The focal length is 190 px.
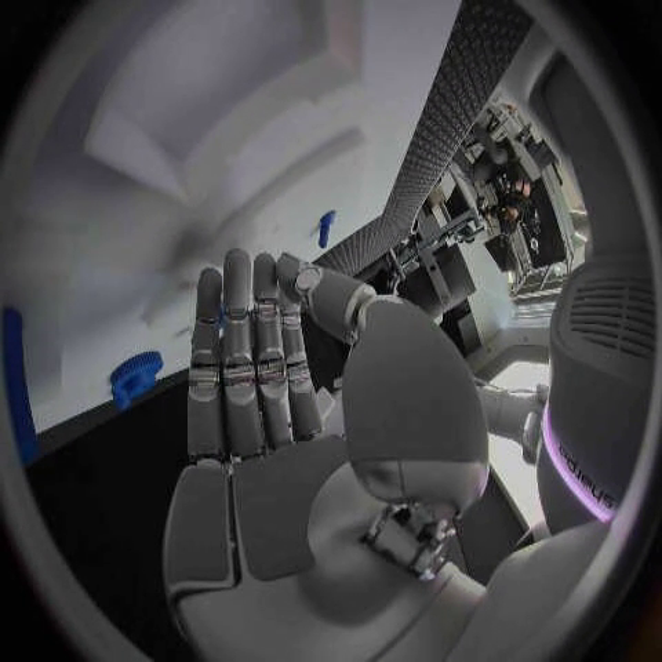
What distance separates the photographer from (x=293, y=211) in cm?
11.1

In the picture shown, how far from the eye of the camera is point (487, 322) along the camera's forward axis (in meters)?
3.02

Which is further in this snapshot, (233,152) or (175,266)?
(175,266)

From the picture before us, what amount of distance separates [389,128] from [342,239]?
153 mm

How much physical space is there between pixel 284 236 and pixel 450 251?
57.94 inches

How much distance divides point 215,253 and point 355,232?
0.19 metres

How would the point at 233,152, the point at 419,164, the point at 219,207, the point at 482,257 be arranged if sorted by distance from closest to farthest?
1. the point at 233,152
2. the point at 219,207
3. the point at 419,164
4. the point at 482,257

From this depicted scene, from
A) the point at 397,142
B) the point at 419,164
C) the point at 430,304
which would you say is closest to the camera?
the point at 397,142

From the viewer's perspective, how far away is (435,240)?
1.13m

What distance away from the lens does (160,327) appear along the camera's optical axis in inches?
4.63

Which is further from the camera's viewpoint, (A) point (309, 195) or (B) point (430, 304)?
(B) point (430, 304)

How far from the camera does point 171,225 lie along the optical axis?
61 mm

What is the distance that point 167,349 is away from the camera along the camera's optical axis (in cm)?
16.3

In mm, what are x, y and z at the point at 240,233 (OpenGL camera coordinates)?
(-52, 47, -100)

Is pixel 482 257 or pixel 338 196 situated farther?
pixel 482 257

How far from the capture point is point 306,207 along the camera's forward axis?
11.5 centimetres

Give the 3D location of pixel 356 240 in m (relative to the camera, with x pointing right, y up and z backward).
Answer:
(0.050, 0.120, -0.298)

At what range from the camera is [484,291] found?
9.601 ft

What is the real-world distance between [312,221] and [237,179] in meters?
0.08

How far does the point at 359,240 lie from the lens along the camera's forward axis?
0.31 m

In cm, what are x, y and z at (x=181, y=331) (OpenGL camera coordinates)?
(-14.6, -0.2, -15.4)

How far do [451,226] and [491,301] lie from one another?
3.08 metres

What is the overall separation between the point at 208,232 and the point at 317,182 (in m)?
0.07
